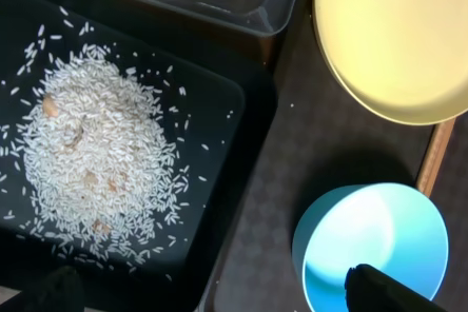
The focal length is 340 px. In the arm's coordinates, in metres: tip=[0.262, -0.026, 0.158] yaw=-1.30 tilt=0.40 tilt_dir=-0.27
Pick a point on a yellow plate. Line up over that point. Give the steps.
Yellow plate: pixel (418, 30)
Going straight down, the gripper lands at: (163, 182)
Offset right in the image ≈ 0.208 m
Offset up in the image ≈ 0.124 m
Image right, in the arm's axes = (cos(yaw), sin(yaw)) = (cos(-1.30), sin(-1.30)) = (0.267, -0.964)
Image up, in the arm's axes = (-sin(yaw), cos(yaw)) = (0.964, 0.267)
Move = offset right × image right + offset up × image up = 0.208 × (0.267, -0.964) + 0.124 × (0.964, 0.267) = (0.175, -0.167) m
Goal = tip + move = (0.262, -0.026) + (0.175, -0.167) = (0.437, -0.193) m
Distance to move = √(0.175² + (-0.167)²) = 0.242 m
Lined up before the move (within 0.02 m)? 0.242 ≥ 0.02, so no
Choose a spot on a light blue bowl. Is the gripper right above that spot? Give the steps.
Light blue bowl: pixel (372, 225)
Going straight down, the gripper lands at: (163, 182)
Offset right in the image ≈ 0.178 m
Offset up in the image ≈ -0.041 m
Image right, in the arm's axes = (cos(yaw), sin(yaw)) = (cos(-1.30), sin(-1.30)) = (0.267, -0.964)
Image up, in the arm's axes = (-sin(yaw), cos(yaw)) = (0.964, 0.267)
Move = offset right × image right + offset up × image up = 0.178 × (0.267, -0.964) + (-0.041) × (0.964, 0.267) = (0.008, -0.183) m
Goal = tip + move = (0.262, -0.026) + (0.008, -0.183) = (0.270, -0.209) m
Distance to move = √(0.008² + (-0.183)²) = 0.183 m
Lined up (within 0.02 m)? 0.183 ≥ 0.02, so no
